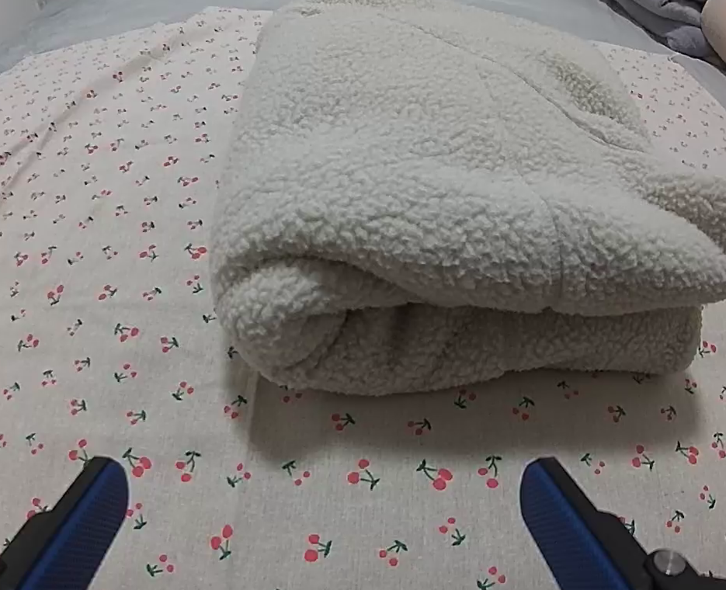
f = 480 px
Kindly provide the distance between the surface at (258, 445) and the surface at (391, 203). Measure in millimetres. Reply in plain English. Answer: roughly 140 millimeters
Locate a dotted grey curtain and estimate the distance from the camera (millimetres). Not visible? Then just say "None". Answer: None
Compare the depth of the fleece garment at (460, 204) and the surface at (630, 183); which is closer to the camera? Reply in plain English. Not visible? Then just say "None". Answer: The nearer one is the fleece garment at (460, 204).
